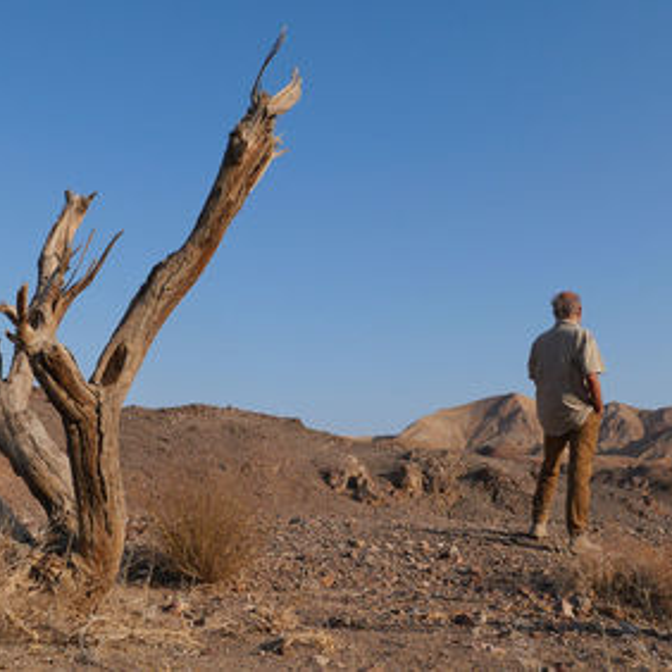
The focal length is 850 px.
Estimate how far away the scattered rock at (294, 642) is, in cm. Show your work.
Endpoints: (261, 646), (337, 644)
True size ≈ 35.2 cm
Size in the image = sqrt((337 - 261)^2 + (646 - 644)^2) = 76 px
Depth = focal length * true size / size in the image = 850 * 35.2 / 76 = 393.7 cm
